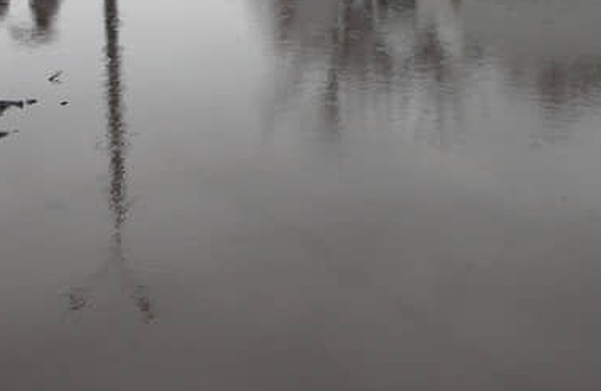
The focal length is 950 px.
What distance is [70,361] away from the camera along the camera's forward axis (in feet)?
11.0

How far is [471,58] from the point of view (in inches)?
284

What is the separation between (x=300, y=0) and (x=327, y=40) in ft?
6.74

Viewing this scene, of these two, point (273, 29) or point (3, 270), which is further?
point (273, 29)

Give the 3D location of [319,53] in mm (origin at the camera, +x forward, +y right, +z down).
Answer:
(7457, 152, -1125)

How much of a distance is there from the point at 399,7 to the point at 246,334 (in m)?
6.41

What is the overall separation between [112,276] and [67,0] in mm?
6943

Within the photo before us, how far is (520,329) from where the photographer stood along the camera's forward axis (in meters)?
3.48

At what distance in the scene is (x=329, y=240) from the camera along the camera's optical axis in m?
4.20

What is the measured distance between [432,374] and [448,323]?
33cm

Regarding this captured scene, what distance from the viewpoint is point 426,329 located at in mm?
3491

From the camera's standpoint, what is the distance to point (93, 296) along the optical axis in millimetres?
3781

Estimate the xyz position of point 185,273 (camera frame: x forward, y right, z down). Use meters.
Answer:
(3.94, -0.47, 0.31)

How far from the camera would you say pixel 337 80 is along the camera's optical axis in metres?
6.66

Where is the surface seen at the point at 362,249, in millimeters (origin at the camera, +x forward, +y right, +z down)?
(4110, 267, 228)

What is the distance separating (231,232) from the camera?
4.31m

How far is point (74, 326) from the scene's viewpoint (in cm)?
358

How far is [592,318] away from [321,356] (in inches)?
40.3

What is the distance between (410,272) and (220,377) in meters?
1.01
